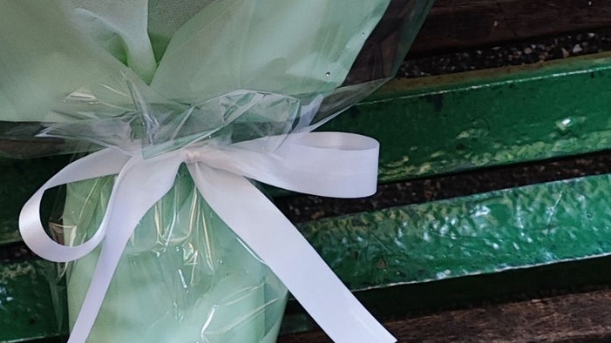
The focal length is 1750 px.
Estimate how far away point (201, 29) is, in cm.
73.6
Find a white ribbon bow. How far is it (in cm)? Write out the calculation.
Position in the image: (240, 214)
Edges: (28, 245), (373, 191)
Size in the image = sqrt((373 - 28)**2 + (245 - 191)**2) = 349 px
Physical size ~ 16.2 cm
Distance = focal length * physical size / size in the image = 1750 * 16.2 / 349 = 81.2 cm
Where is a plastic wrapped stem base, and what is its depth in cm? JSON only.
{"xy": [175, 335], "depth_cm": 81.4}
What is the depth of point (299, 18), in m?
0.749
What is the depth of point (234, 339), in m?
0.822
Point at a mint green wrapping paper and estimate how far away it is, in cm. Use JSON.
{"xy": [161, 10], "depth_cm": 72.5}
